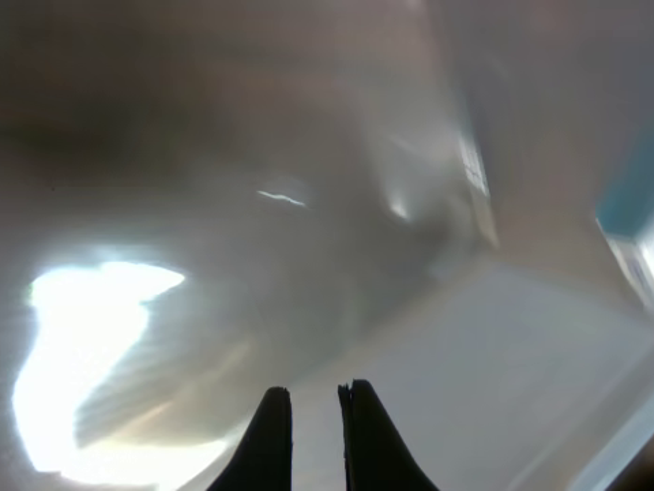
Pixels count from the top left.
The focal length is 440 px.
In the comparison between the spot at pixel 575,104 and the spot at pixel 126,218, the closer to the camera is the spot at pixel 126,218.
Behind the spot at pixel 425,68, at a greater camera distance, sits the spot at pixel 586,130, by 2.5 inches.
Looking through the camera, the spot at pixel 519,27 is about 7.9 inches away.
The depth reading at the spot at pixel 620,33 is 9.4 inches.
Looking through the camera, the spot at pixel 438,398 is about 9.5 inches away.
